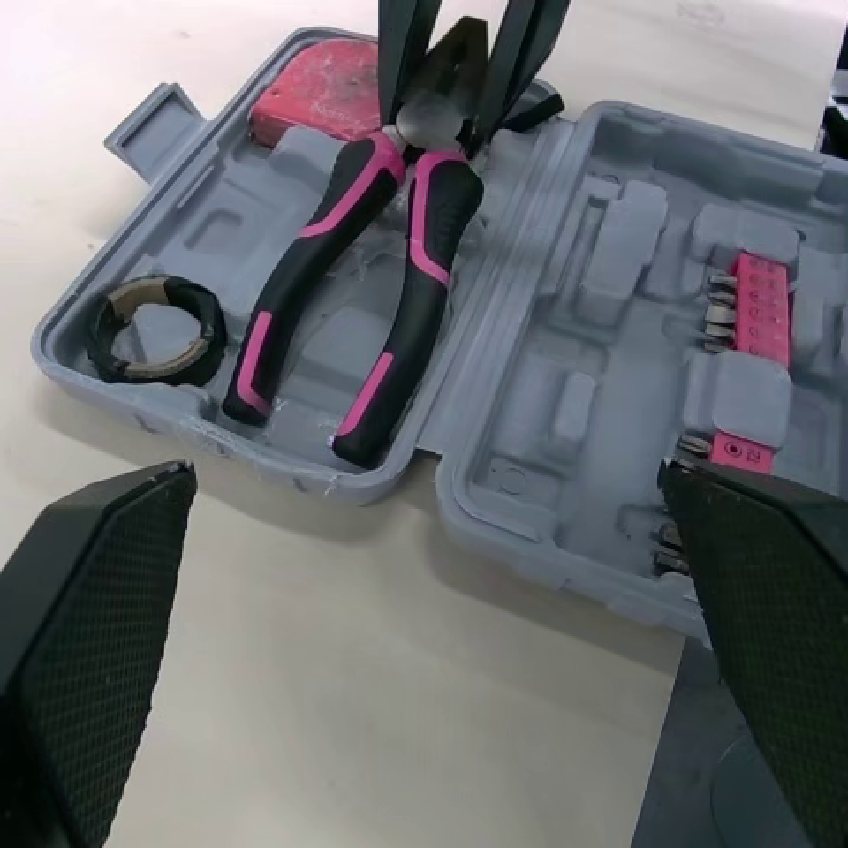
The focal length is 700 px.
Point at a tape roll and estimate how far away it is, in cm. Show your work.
Location: (108, 340)
Opposite edges: (89, 326), (227, 333)
Apparent span = √((227 - 89)² + (333 - 326)²) = 138 px
Actual span ≈ 4.3 cm
Distance from the camera = focal length · actual span / apparent span = 700 · 4.3 / 138 = 21.8 cm
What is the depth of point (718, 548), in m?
0.087
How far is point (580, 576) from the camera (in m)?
0.164
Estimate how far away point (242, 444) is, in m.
0.187
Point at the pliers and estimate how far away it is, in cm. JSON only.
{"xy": [414, 267], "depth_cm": 20.7}
